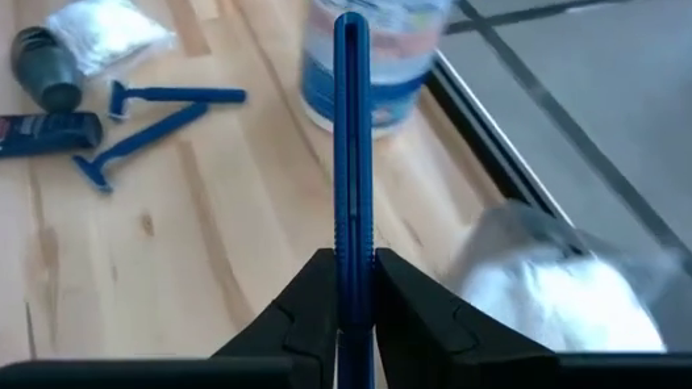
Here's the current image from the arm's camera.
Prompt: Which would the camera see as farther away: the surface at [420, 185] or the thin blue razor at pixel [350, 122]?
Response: The surface at [420, 185]

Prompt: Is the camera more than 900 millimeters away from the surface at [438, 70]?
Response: No

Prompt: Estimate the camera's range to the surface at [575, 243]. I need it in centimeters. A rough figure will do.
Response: About 26 centimeters

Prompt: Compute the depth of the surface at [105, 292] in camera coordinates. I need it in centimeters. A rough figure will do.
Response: About 28 centimeters

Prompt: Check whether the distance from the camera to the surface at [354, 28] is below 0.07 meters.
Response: No

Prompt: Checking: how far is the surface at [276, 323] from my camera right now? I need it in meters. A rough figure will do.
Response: About 0.07 meters

